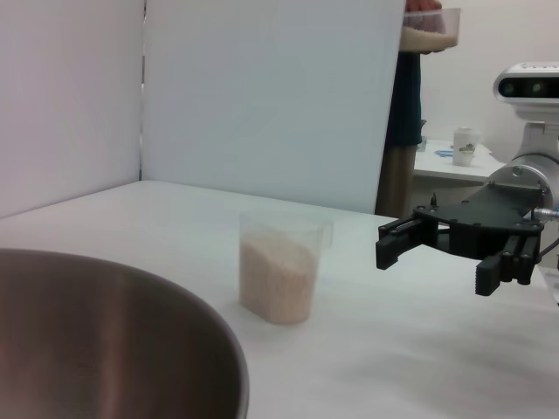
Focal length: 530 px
Operator: Distance between the paper cup located at (465, 145) and the spot at pixel (442, 85) please
A: 0.635 m
B: 0.291 m
C: 1.385 m
D: 0.133 m
Robot: A
Operator: Depth reading at the spot at pixel (290, 182)?
A: 0.843 m
B: 2.965 m
C: 1.581 m
Robot: A
Operator: Find the distance between the paper cup located at (465, 145) and the camera.
A: 14.806 m
B: 7.356 m
C: 1.816 m
D: 3.655 m
Robot: C
Operator: Need depth of the spot at pixel (142, 122) from the camera.
A: 0.887 m
B: 0.556 m
Robot: A
Operator: From this vantage point, how far off is the spot at pixel (358, 126)?
A: 0.790 m
B: 1.195 m
Robot: A
Operator: Of the spot at pixel (230, 301) and the spot at pixel (189, 169), which lies nearer to the camera?
A: the spot at pixel (230, 301)
B: the spot at pixel (189, 169)
Robot: A
